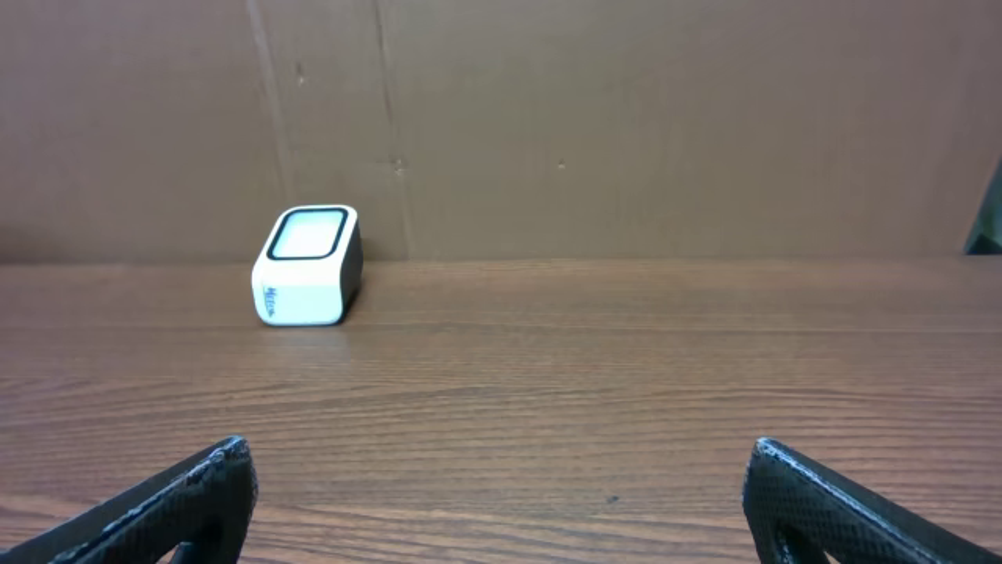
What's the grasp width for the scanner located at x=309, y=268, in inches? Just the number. 4.3
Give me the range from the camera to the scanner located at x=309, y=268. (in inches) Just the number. 19.6
